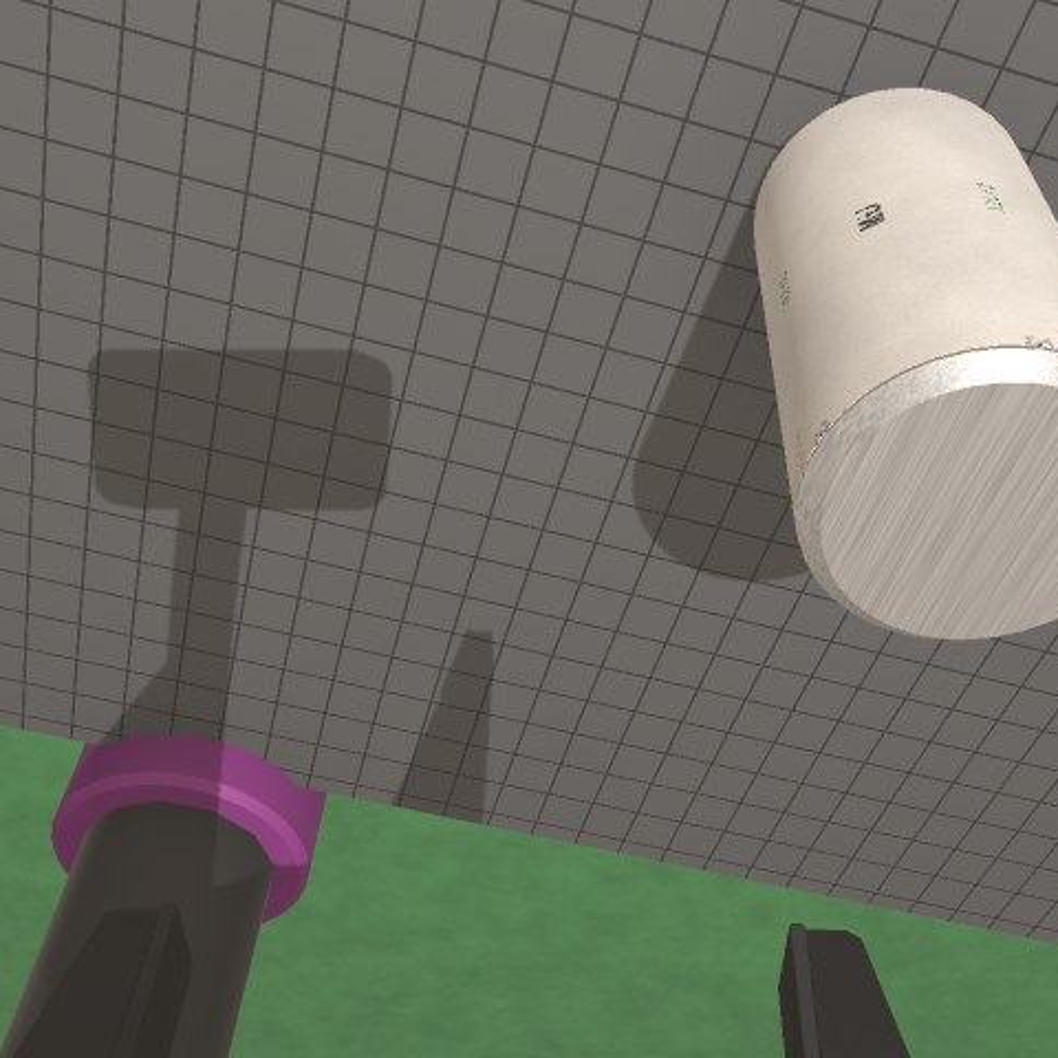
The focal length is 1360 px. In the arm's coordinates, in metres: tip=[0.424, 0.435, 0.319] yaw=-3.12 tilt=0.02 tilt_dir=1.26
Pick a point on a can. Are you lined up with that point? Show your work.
Can: pixel (946, 375)
Spot straight below the gripper: (569, 93)
Error right in the picture: about 0.067 m
Error up in the picture: about 0.002 m
Picture right, in the arm's axes = (cos(yaw), sin(yaw)) = (cos(-3.12), sin(-3.12)) = (-1.000, -0.022)
Picture up, in the arm's axes = (-sin(yaw), cos(yaw)) = (0.022, -1.000)
Move = error right * picture right + error up * picture up = 0.067 * (-1.000, -0.022) + 0.002 * (0.022, -1.000) = (-0.067, -0.003) m
Goal = tip + move = (0.424, 0.435) + (-0.067, -0.003) = (0.357, 0.432) m
Distance to move = sqrt((-0.067)^2 + (-0.003)^2) = 0.067 m
Lined up (within 0.02 m)? 0.067 >= 0.02, so no
